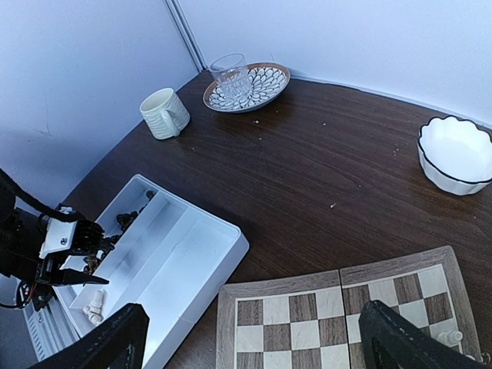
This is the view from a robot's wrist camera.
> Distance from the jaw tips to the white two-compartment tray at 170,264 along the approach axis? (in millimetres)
That'd be 221 mm.
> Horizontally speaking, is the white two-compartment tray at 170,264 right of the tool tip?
no
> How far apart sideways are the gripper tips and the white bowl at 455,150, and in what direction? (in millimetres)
Should be 326 mm to the right.
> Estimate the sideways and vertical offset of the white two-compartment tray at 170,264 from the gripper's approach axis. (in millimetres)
The gripper should go 120 mm to the left and 170 mm down.
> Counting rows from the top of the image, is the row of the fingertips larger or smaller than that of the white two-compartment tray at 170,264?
The row number is larger for the fingertips.
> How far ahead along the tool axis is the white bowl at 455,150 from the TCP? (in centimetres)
About 26 cm, forward only.
